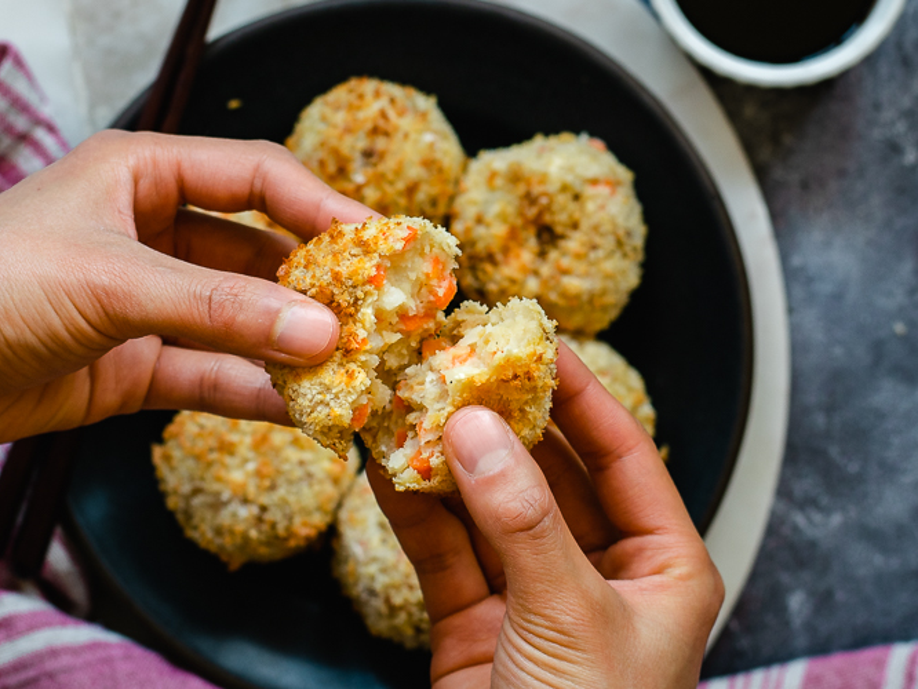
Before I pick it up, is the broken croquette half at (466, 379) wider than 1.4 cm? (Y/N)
Y.
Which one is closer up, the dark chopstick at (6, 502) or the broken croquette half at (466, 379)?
Checking the dark chopstick at (6, 502) against the broken croquette half at (466, 379), the one with less depth is the broken croquette half.
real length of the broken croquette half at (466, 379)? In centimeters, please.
End to end, the broken croquette half at (466, 379) spans about 5.1 cm.
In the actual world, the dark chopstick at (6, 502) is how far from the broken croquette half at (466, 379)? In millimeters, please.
Straight-line distance, the dark chopstick at (6, 502) to the broken croquette half at (466, 379): 177 mm.
